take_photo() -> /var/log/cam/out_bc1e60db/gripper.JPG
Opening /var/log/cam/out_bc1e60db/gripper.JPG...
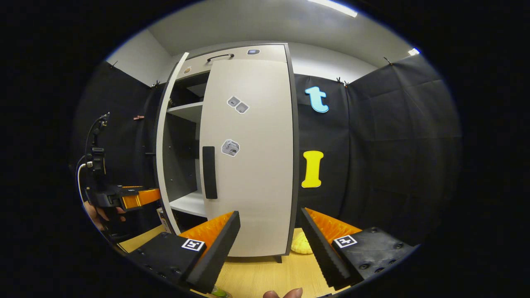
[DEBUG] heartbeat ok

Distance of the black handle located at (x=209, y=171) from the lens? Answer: about 30.3 centimetres
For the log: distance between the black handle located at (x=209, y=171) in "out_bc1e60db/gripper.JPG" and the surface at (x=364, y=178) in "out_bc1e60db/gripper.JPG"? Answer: about 111.0 centimetres
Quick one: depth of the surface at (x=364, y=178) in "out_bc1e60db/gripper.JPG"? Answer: about 85.1 centimetres
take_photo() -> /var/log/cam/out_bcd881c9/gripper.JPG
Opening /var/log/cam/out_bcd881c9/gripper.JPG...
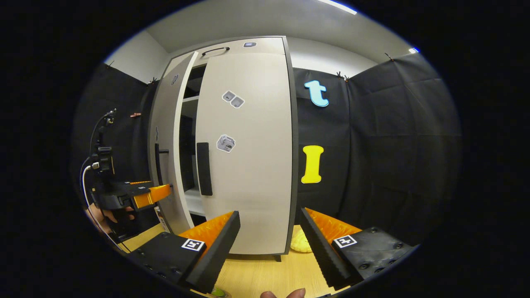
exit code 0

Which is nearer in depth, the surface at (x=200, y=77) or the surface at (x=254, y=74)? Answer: the surface at (x=254, y=74)
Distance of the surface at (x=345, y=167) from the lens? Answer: about 106.6 centimetres
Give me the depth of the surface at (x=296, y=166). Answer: about 36.0 centimetres
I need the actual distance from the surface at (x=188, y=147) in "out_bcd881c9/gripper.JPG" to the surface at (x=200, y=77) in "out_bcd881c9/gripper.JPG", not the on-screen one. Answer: about 43.6 centimetres
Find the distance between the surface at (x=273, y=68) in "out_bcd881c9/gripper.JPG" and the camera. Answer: about 34.2 centimetres
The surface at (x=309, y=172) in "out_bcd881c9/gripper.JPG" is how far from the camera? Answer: about 104.5 centimetres
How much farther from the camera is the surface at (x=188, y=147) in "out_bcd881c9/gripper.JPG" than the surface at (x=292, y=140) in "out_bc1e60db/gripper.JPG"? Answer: 29.3 centimetres
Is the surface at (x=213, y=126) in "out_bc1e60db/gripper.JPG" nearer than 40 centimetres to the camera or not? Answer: yes
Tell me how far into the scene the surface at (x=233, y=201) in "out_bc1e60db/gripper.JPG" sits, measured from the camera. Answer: about 33.2 centimetres
